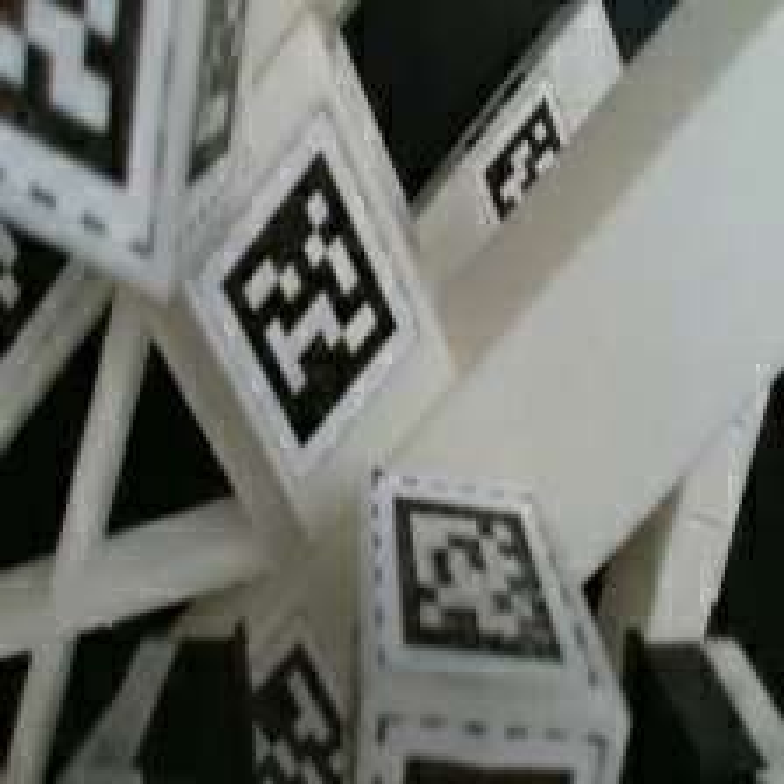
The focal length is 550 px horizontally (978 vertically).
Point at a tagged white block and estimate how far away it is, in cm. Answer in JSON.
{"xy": [313, 309], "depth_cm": 9.2}
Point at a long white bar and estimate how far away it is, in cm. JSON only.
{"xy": [617, 323], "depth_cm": 9.4}
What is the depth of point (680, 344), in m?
0.10
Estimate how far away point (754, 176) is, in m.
0.09
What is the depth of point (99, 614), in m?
0.11
